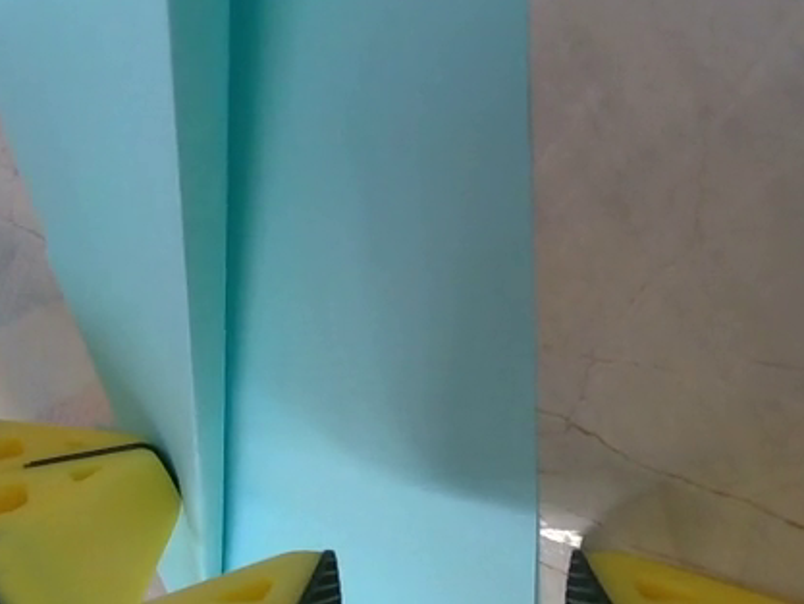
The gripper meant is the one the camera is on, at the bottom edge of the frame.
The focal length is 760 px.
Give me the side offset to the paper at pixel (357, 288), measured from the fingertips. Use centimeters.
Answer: 1.2 cm left, more or less.
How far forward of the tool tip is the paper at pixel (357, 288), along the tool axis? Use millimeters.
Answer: 16 mm ahead.
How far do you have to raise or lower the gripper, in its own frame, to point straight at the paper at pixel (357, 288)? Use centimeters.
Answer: You'd move 3.3 cm up.
